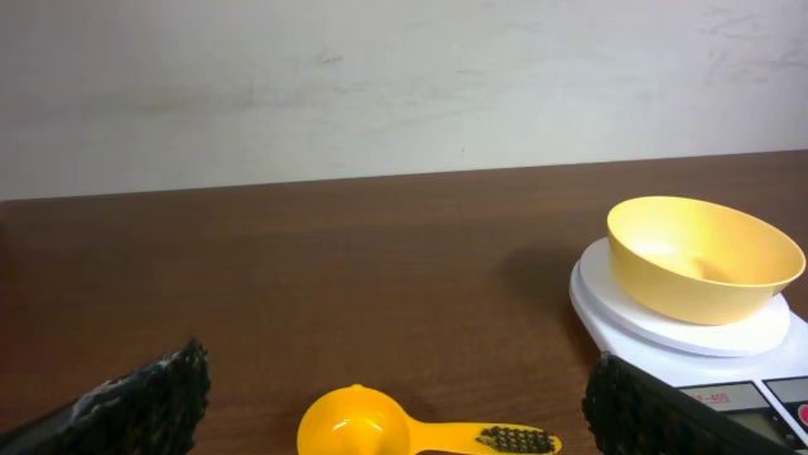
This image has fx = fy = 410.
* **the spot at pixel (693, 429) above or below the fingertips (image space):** below
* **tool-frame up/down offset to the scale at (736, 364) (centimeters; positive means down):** 13
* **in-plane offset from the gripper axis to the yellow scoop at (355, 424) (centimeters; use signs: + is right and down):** [-3, 14]
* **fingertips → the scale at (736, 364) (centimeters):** 29
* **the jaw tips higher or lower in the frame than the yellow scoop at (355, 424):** higher
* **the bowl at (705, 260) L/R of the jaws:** right
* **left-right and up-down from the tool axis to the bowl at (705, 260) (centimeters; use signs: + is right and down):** [25, 10]
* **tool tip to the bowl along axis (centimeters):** 22
